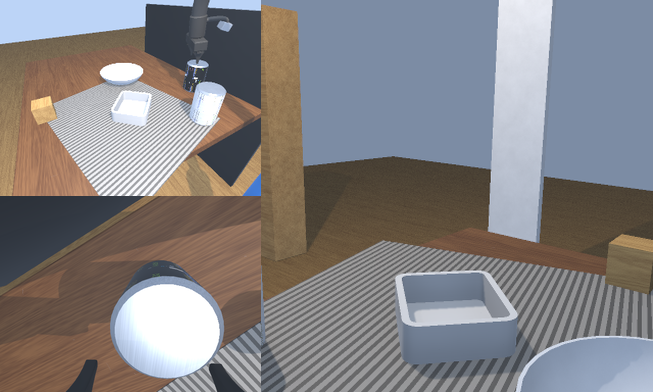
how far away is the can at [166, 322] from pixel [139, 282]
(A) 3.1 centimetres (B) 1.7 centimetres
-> (A) 3.1 centimetres
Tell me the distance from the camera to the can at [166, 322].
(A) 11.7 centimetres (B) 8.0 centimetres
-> (A) 11.7 centimetres
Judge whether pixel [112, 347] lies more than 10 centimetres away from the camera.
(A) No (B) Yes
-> (B) Yes
